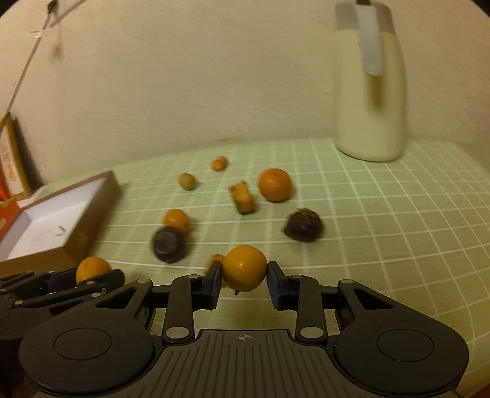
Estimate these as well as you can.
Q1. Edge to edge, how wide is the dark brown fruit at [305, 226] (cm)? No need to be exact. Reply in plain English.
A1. The real-world width of the dark brown fruit at [305, 226] is close to 4 cm.

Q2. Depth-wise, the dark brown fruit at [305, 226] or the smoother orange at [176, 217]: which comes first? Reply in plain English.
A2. In this photo, of the dark brown fruit at [305, 226] and the smoother orange at [176, 217], the one closer to the camera is the dark brown fruit.

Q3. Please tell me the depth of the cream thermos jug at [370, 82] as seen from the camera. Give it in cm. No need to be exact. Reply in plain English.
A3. From the lens, the cream thermos jug at [370, 82] is about 25 cm away.

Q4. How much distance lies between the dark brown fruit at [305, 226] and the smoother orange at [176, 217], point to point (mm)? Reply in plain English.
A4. The 3D distance between the dark brown fruit at [305, 226] and the smoother orange at [176, 217] comes to 142 mm.

